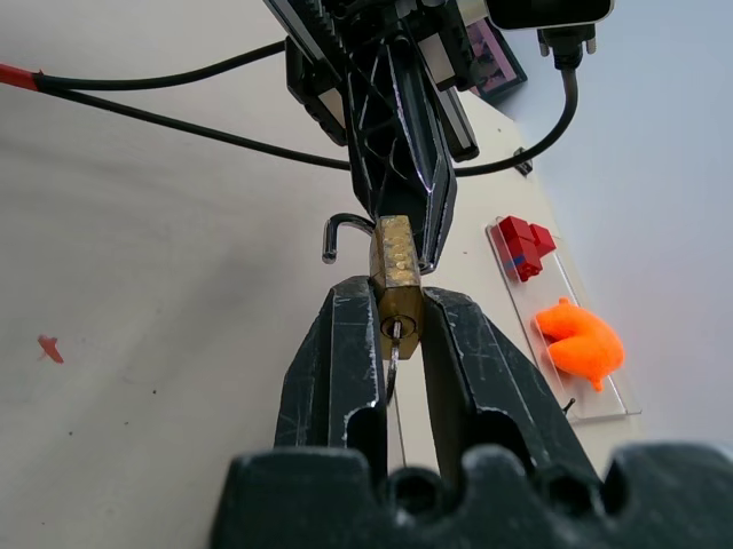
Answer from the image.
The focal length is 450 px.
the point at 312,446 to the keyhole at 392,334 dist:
4cm
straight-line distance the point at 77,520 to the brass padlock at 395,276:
18cm
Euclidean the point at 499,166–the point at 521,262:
30cm
